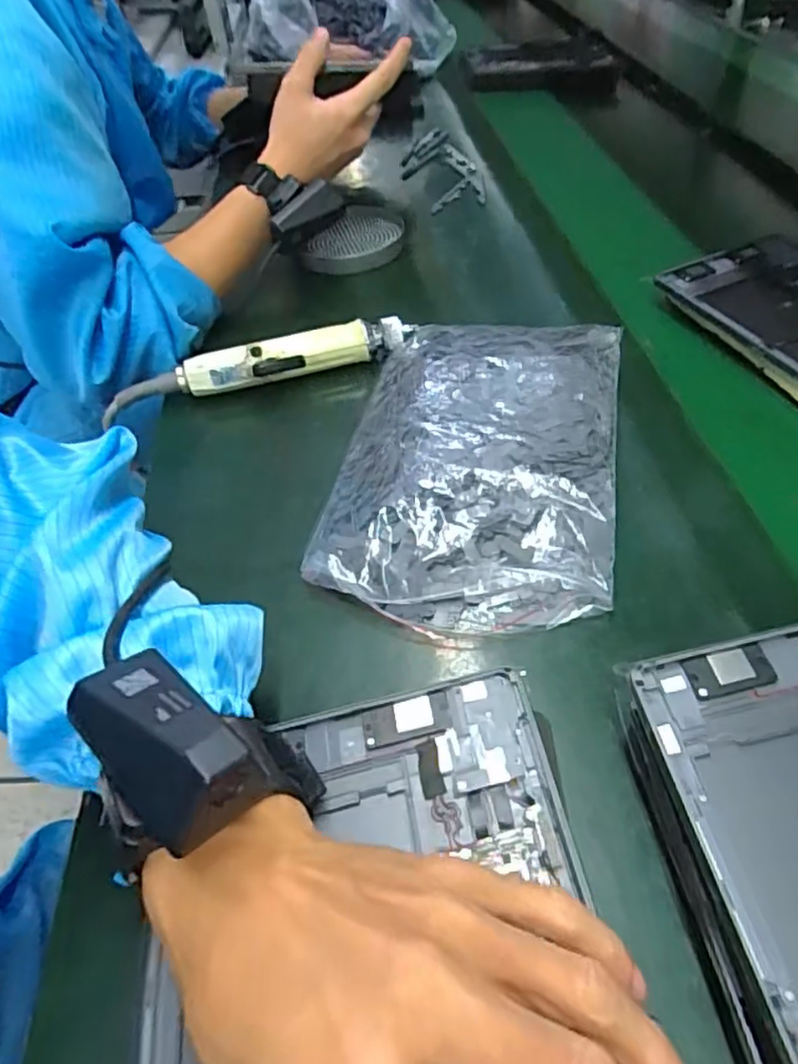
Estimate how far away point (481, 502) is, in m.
0.43
